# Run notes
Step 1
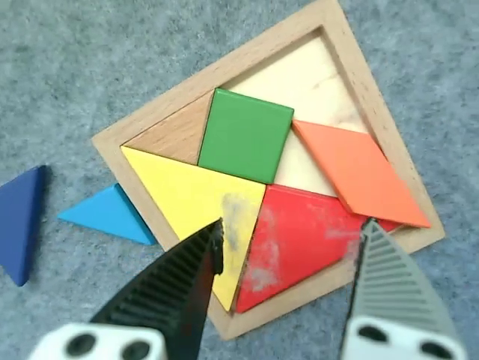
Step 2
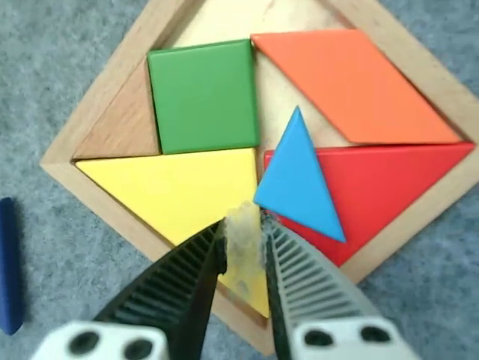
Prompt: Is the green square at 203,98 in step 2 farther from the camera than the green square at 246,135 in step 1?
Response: No.

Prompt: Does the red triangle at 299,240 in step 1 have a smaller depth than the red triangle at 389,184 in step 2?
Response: No.

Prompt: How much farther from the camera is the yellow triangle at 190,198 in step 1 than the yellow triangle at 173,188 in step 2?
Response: 31mm.

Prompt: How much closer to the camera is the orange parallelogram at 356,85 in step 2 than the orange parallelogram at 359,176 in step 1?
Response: 41mm.

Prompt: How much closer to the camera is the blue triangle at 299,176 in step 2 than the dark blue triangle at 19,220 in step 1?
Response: 53mm.

